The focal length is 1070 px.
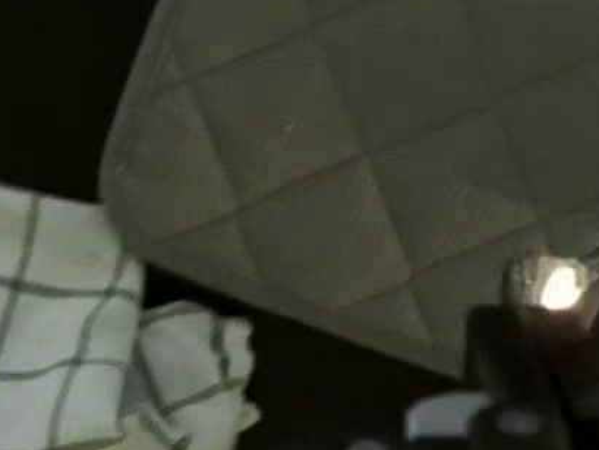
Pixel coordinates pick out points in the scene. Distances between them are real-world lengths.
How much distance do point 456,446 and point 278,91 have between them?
293 millimetres

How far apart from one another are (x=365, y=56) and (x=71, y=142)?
0.121 metres

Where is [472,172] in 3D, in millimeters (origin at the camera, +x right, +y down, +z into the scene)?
(68, -21, 420)

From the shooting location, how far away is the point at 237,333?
1.423ft

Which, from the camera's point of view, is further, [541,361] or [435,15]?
[435,15]

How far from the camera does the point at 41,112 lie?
42.5cm

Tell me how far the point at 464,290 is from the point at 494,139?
0.061m

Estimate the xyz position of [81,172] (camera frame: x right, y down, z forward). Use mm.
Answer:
(-86, -21, 429)

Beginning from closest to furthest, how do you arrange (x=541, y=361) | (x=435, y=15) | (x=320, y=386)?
(x=541, y=361) < (x=435, y=15) < (x=320, y=386)

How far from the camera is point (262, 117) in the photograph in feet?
1.348

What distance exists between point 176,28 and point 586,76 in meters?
0.158

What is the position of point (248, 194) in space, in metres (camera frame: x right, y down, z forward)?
(-0.020, -0.012, 0.417)

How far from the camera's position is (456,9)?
0.407 metres

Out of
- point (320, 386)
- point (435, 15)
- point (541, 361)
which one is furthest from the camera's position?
point (320, 386)

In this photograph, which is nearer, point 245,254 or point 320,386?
point 245,254

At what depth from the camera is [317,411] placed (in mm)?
454

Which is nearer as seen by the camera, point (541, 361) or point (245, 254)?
point (541, 361)

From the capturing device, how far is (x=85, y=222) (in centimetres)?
42.6

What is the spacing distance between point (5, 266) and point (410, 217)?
159mm

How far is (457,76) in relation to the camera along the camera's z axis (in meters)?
0.412

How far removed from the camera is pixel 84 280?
0.420 m

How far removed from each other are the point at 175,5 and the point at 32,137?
0.079m

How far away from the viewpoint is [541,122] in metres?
0.417
